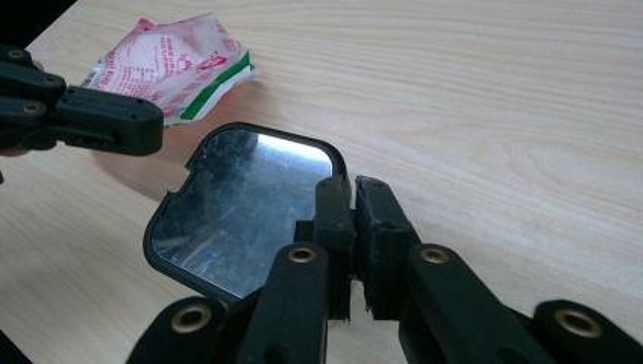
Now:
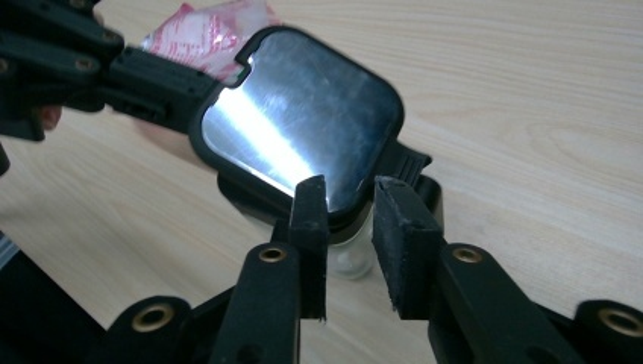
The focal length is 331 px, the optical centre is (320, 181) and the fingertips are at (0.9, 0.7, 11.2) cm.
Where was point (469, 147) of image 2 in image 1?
[443, 171]
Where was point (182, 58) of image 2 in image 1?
[136, 84]
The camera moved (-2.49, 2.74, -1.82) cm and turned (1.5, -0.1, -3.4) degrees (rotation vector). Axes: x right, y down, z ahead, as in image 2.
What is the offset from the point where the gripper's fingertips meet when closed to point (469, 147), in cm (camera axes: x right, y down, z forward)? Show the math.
Same point in image 1: (443, 171)
Lens distortion: small
With the camera's turn undone = (443, 171) rotated by (-1.5, 0.1, 3.4) degrees = (444, 187)
Parallax in y = 187 - 147 = 40 px
Pixels from centre = 187 - 181 = 6 px
Depth = (focal length * move down - pixels from centre * move ahead) / parallax = (331 * 2.74 - 6 * (-1.82)) / 40 = (906.94 - (-10.92)) / 40 = 917.86 / 40 = 22.9 cm
Right of the camera = (x - centre x) * depth / focal length = (469 - 320) * 22.9 / 331 = 10.3 cm
Down from the camera = (y - centre y) * depth / focal length = (147 - 181) * 22.9 / 331 = -2.4 cm
Offset = (right, down, depth) - fingertips = (10.3, -2.4, 22.9) - (0.9, 0.7, 11.2) = (9.4, -3.1, 11.7) cm
If I closed now, would that point be between the fingertips? no
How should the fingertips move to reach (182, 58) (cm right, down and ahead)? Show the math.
Same point in image 1: (136, 84)
Lens distortion: small
With the camera's turn undone = (136, 84) rotated by (-1.5, 0.1, 3.4) degrees = (144, 83)
Parallax in x = 144 - 182 = -38 px
Pixels from centre = 144 - 320 = -176 px
Depth = (focal length * move right - pixels from centre * move ahead) / parallax = (331 * (-2.49) - (-176) * (-1.82)) / (-38) = (-824.19 - 320.32) / (-38) = -1144.51 / (-38) = 30.1 cm
Right of the camera ~ -12.6 cm
Down from the camera ~ -11.3 cm
Offset = (right, down, depth) - fingertips = (-12.6, -11.3, 30.1) - (0.9, 0.7, 11.2) = (-13.5, -12.0, 18.9) cm
If I closed now, would that point be between the fingertips? no
